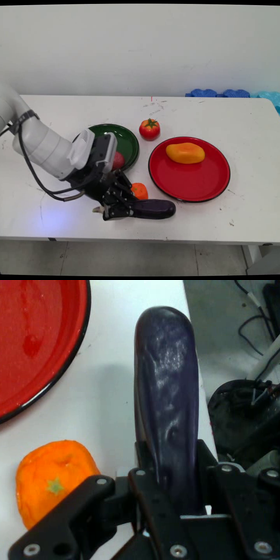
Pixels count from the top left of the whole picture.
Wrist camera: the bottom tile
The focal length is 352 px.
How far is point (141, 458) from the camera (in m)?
0.173
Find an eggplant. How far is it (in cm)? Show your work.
Location: (166, 385)
Opposite edges: (135, 409), (198, 409)
Span in the image = 198 − 135 = 63 px
Actual span ≈ 3.4 cm
Distance from the camera = focal length × actual span ÷ span in the image = 352 × 3.4 ÷ 63 = 19.0 cm
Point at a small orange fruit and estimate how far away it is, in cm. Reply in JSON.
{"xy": [52, 481], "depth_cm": 20.0}
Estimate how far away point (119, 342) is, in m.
0.299
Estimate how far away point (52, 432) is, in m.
0.265
